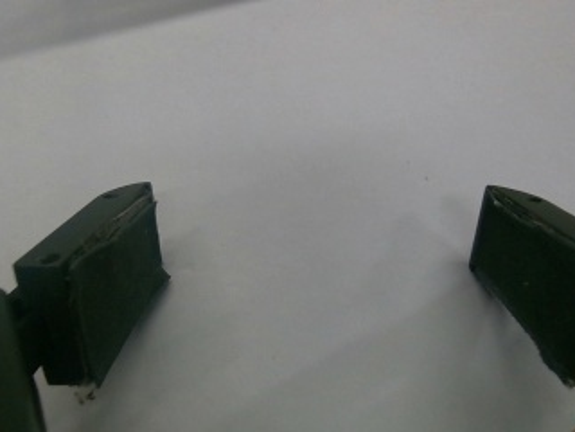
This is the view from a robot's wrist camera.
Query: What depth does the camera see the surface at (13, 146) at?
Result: The surface at (13, 146) sits 12.7cm from the camera.
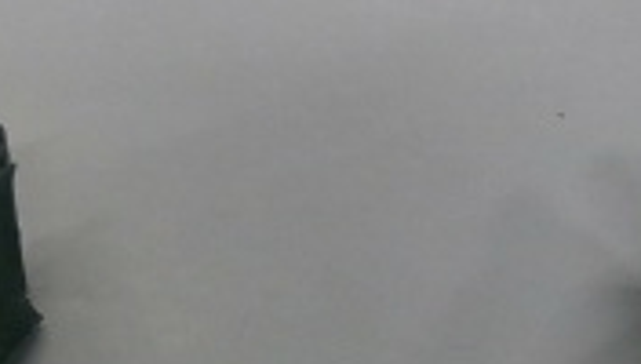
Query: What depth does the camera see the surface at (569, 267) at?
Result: The surface at (569, 267) sits 11.0cm from the camera.
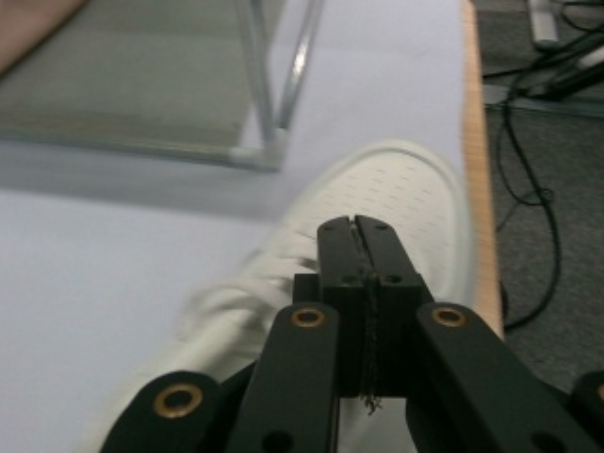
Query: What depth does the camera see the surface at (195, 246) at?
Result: The surface at (195, 246) sits 24.7cm from the camera.
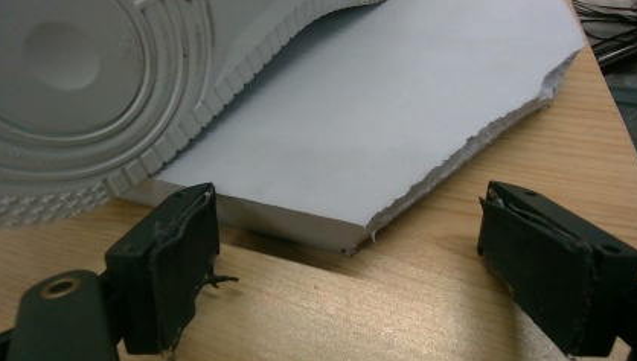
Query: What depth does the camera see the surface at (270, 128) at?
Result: The surface at (270, 128) sits 11.7cm from the camera.
